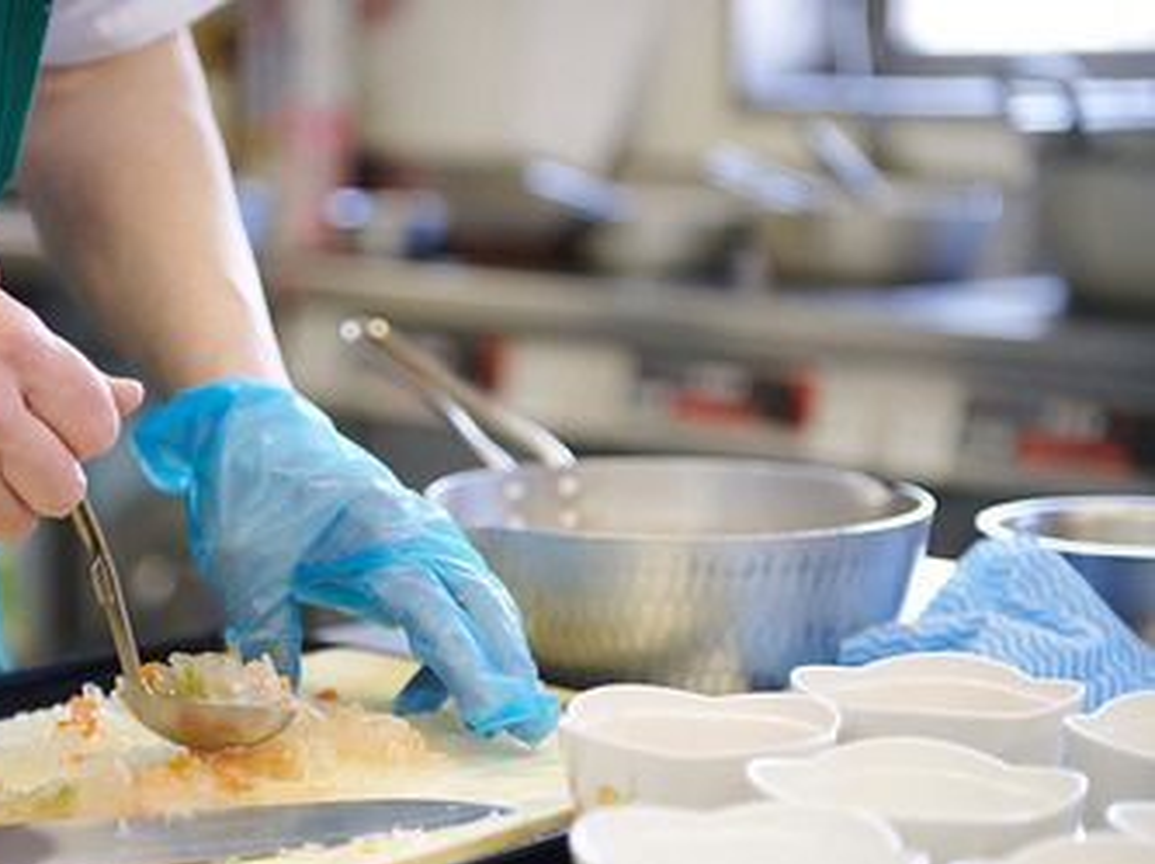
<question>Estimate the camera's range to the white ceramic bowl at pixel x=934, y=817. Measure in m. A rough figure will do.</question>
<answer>The depth of the white ceramic bowl at pixel x=934, y=817 is 1.3m.</answer>
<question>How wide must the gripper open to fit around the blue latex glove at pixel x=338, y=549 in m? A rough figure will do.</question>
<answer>Edge to edge, the blue latex glove at pixel x=338, y=549 spans 0.1m.</answer>
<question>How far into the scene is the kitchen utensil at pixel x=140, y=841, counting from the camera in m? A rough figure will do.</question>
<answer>From the lens, the kitchen utensil at pixel x=140, y=841 is about 1.4m away.</answer>
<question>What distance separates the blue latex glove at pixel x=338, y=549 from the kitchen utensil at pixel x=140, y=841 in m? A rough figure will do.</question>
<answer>Straight-line distance, the blue latex glove at pixel x=338, y=549 to the kitchen utensil at pixel x=140, y=841: 0.3m.</answer>
